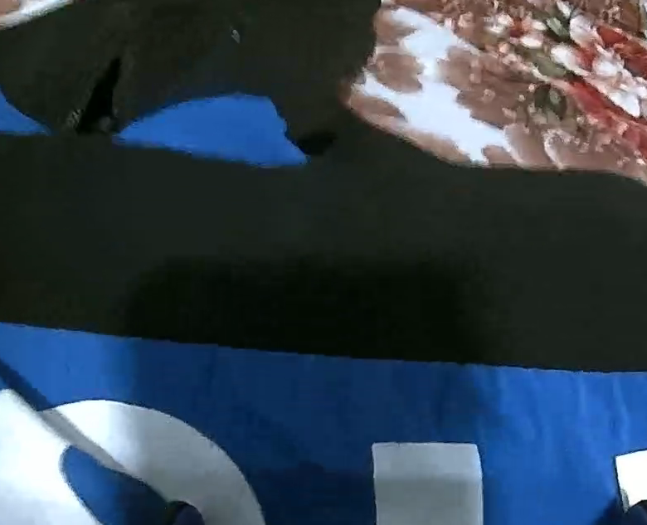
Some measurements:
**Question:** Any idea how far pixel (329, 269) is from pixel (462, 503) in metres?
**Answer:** Around 0.070 m.

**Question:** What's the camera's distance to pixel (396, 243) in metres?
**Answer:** I'd say 0.143 m.

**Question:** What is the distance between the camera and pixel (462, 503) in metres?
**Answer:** 0.098 m, roughly.

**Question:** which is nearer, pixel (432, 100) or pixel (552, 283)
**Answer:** pixel (552, 283)

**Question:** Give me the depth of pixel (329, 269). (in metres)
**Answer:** Roughly 0.140 m from the viewpoint.

